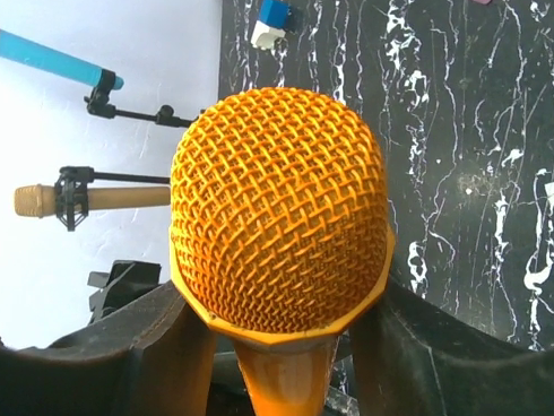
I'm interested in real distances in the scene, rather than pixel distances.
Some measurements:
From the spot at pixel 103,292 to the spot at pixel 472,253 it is 337 millimeters.
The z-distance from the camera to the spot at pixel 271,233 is 84 millimeters.
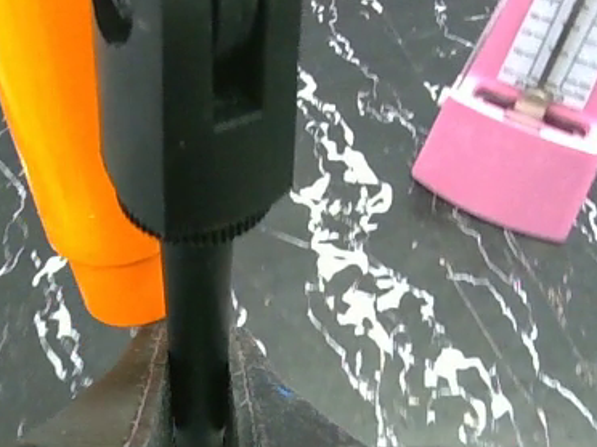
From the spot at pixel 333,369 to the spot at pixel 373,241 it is 82 millimeters.
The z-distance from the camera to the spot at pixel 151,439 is 79 millimeters.
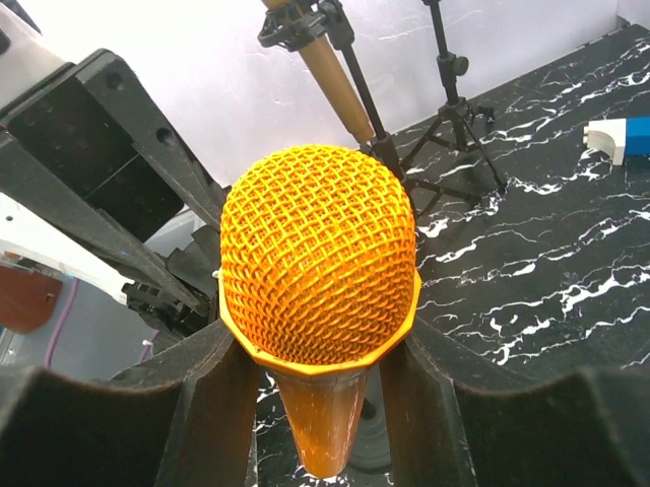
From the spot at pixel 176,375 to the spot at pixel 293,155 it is 49 millimeters.
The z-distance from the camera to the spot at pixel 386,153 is 448 millimeters.
